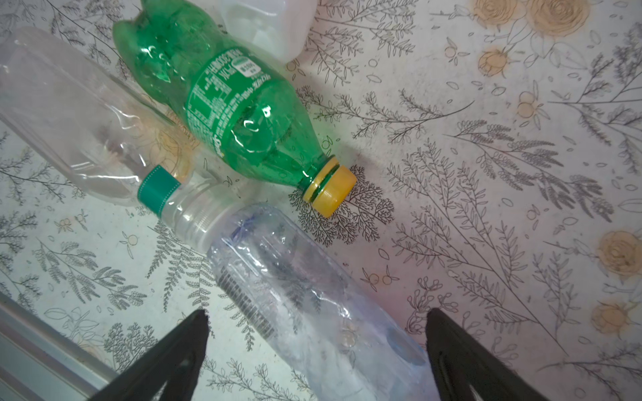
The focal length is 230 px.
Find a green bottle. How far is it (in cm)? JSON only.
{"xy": [239, 106], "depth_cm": 11.2}
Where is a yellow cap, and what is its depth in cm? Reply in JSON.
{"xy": [342, 181], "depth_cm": 12.3}
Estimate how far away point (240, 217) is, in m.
0.135
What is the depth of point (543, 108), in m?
0.155
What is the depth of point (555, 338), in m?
0.145
